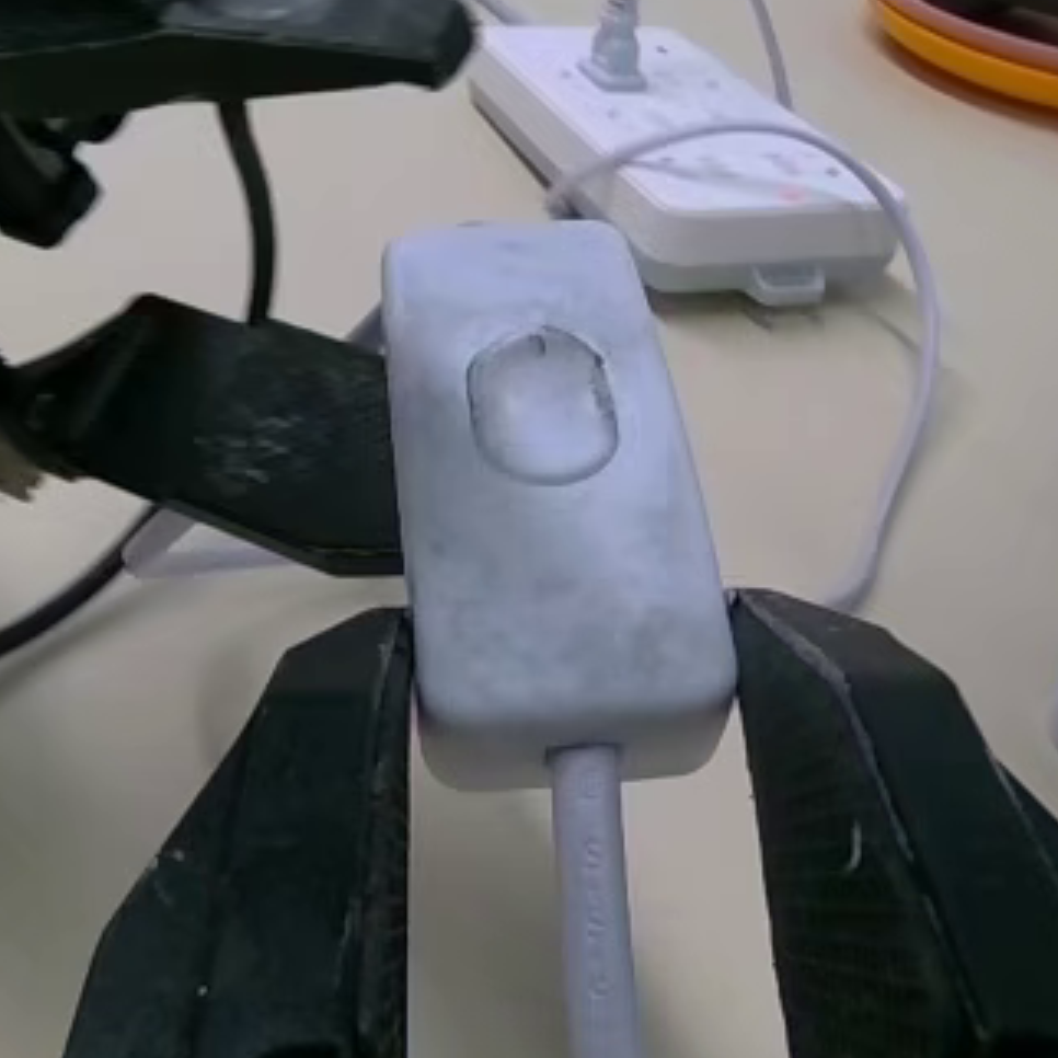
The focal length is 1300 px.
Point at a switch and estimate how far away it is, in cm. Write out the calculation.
Position in the image: (556, 510)
Endpoints: (402, 519), (699, 488)
Span in the image = √((699 - 402)² + (519 - 488)²) = 299 px
True span ≈ 2.4 cm
Depth = focal length × true span / span in the image = 1300 × 2.4 / 299 = 10.4 cm
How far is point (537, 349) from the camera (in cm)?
11.1
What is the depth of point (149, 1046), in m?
0.060
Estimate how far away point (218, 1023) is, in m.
0.061
